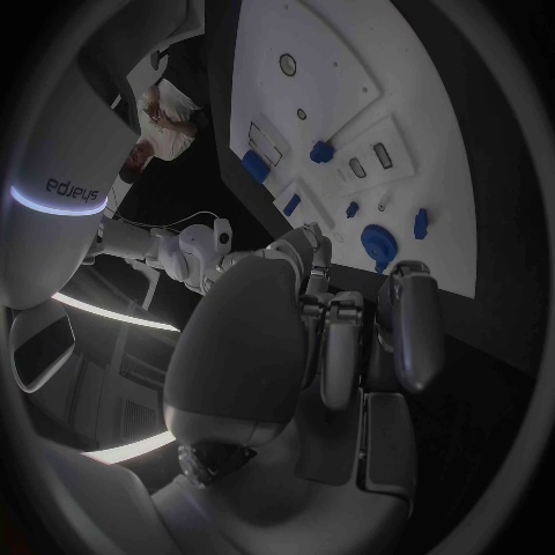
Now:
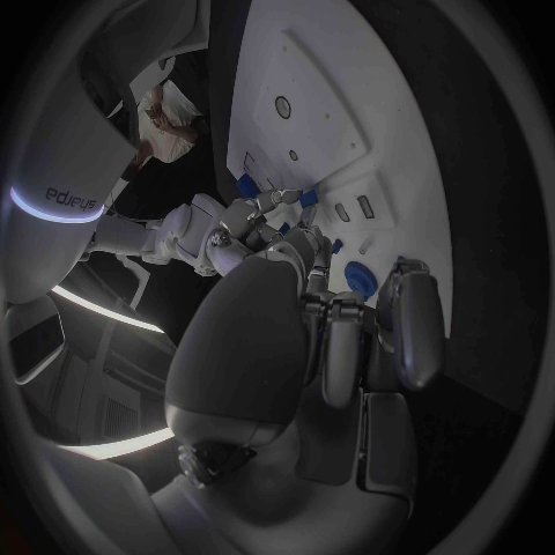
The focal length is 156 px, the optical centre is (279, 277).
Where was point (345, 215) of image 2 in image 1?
[360, 170]
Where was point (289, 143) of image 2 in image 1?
[296, 102]
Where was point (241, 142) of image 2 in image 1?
[244, 116]
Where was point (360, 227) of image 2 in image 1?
[377, 181]
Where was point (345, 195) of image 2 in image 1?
[359, 147]
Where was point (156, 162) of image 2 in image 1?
[158, 161]
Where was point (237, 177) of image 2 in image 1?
[241, 156]
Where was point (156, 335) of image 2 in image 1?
[170, 334]
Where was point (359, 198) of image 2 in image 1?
[375, 147]
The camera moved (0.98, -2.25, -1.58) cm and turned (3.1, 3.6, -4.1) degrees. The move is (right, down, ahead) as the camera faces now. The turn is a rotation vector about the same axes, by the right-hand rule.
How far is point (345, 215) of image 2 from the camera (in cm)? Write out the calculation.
In image 1: (360, 170)
Lens distortion: too large to triangulate
Depth: about 17.3 cm
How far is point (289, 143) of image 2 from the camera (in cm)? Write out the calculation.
In image 1: (296, 102)
Lens distortion: too large to triangulate
Depth: about 15.8 cm
